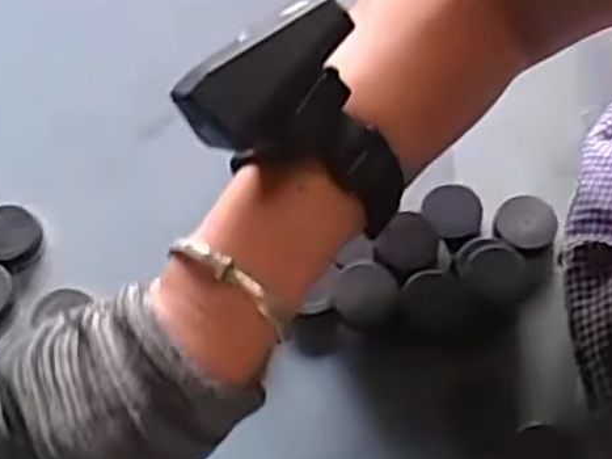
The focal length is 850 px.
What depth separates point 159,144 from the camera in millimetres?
502

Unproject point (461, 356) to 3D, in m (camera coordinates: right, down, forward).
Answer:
(0.078, 0.063, 0.423)

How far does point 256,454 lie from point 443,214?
0.516 ft

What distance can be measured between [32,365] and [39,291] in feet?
0.404

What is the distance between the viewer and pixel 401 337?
42.4cm

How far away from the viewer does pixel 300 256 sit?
0.344 m

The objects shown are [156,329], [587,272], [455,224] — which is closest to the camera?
[156,329]

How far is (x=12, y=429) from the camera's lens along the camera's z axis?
319 millimetres

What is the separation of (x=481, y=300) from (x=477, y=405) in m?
0.052

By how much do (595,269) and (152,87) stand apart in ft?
0.901

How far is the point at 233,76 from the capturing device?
0.315 meters

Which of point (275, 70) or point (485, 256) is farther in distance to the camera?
point (485, 256)

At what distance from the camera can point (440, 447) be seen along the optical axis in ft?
1.336

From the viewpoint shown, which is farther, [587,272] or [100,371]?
[587,272]

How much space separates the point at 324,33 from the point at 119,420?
16.2cm

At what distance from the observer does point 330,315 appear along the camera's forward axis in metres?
0.423

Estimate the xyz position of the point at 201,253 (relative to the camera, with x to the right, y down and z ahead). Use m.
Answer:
(-0.040, 0.009, 0.327)

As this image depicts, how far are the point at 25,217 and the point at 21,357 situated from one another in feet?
0.479

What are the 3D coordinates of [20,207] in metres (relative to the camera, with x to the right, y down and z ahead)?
(-0.153, -0.012, 0.468)

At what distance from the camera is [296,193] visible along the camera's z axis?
1.109ft

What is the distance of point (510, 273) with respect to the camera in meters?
0.431

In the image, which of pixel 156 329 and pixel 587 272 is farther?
pixel 587 272

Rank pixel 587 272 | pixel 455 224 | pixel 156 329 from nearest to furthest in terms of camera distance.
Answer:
pixel 156 329, pixel 587 272, pixel 455 224
